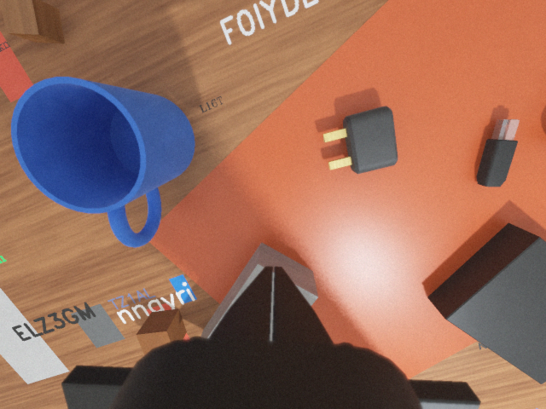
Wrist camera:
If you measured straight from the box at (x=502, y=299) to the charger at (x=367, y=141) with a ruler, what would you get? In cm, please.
The distance is about 17.8 centimetres.

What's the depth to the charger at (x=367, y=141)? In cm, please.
18.9 centimetres from the camera.

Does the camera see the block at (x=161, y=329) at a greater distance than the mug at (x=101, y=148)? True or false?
true

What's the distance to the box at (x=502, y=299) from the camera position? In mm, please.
Looks like 216 millimetres.

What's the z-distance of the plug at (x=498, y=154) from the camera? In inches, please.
Roughly 7.7 inches.

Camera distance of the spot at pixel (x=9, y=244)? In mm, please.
The spot at pixel (x=9, y=244) sits about 250 millimetres away.

